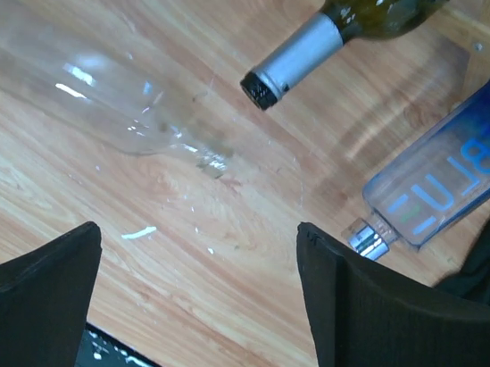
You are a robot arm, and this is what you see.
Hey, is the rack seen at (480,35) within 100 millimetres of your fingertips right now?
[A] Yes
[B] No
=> B
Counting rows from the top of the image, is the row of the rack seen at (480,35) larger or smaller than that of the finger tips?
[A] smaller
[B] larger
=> A
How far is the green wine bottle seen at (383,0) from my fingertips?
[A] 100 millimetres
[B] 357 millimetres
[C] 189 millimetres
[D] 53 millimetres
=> C
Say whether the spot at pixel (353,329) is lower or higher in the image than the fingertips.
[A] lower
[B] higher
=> A
